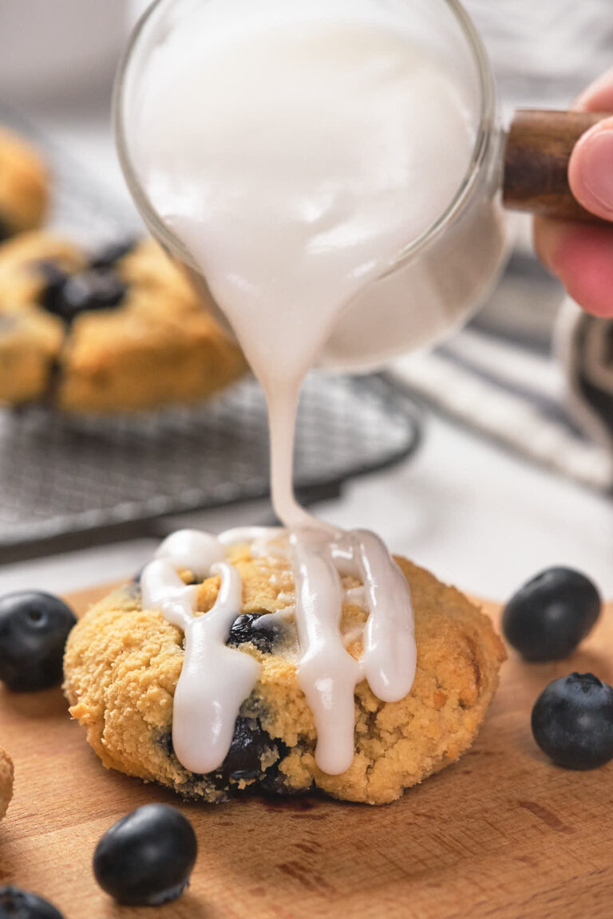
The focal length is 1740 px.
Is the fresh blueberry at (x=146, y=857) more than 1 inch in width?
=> No
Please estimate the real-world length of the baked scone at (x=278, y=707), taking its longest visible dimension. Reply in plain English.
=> 2.6 inches end to end.
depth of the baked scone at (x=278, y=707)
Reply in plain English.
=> The camera is 10.4 inches from the baked scone at (x=278, y=707).
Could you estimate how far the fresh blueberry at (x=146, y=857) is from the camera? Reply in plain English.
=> Maybe 9.5 inches.
